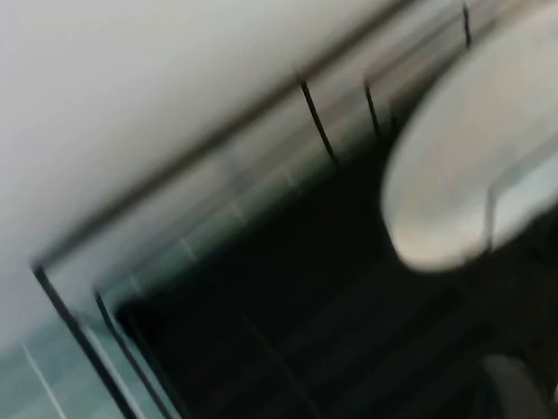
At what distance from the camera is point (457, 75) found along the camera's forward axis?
37.1cm

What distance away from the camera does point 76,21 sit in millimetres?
315

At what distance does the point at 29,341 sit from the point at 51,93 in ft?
0.669

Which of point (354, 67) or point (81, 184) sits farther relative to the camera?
point (354, 67)

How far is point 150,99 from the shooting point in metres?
0.369

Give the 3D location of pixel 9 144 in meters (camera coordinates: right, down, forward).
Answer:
(-0.132, -0.032, 0.341)

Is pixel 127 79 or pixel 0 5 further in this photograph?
pixel 127 79

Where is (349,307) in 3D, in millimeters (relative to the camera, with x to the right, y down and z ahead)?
(49, 68, 469)

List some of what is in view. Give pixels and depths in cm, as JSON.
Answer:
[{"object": "rack", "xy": [274, 341], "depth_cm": 46.8}]

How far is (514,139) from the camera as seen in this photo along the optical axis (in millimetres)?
428

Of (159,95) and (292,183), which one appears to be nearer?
(159,95)

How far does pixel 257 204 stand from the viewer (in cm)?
50.7

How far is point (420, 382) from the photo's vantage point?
432 millimetres

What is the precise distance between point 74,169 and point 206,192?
11.0cm

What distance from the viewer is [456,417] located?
1.360ft

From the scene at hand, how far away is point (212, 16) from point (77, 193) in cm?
12.6

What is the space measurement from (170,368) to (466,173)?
0.238 metres

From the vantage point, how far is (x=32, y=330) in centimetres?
45.6
